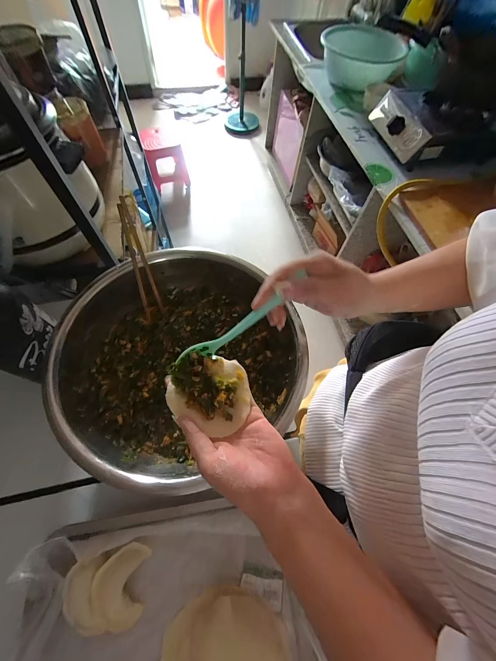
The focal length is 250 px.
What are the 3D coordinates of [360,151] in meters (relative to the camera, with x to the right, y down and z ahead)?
(0.395, -0.630, 0.929)

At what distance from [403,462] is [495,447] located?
0.364ft

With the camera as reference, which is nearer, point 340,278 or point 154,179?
point 340,278

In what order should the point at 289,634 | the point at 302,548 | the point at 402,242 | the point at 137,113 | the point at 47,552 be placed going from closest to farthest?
1. the point at 302,548
2. the point at 47,552
3. the point at 289,634
4. the point at 402,242
5. the point at 137,113

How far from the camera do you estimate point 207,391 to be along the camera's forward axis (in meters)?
0.26

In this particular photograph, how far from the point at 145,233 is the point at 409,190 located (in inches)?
36.41

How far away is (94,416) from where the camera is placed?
1.157ft

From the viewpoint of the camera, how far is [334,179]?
1136mm

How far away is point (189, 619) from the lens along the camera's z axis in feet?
0.99

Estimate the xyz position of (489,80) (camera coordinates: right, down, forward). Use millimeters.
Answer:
(708, -733, 789)

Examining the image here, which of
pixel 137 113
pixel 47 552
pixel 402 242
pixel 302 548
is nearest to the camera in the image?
pixel 302 548

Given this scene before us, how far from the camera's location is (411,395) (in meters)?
0.26

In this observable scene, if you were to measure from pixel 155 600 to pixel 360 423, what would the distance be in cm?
34.6

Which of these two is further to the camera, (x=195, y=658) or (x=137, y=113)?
(x=137, y=113)

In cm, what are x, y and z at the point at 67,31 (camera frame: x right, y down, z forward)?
(-49.1, -80.8, 69.8)

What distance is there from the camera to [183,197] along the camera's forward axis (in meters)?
1.93

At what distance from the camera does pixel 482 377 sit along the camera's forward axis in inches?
6.40

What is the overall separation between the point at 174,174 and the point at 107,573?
2123 mm

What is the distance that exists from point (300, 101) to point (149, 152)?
0.94m

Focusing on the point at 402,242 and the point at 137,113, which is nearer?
the point at 402,242

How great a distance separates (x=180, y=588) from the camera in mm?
319

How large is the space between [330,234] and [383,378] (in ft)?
4.24

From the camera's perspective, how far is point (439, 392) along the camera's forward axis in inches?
7.17
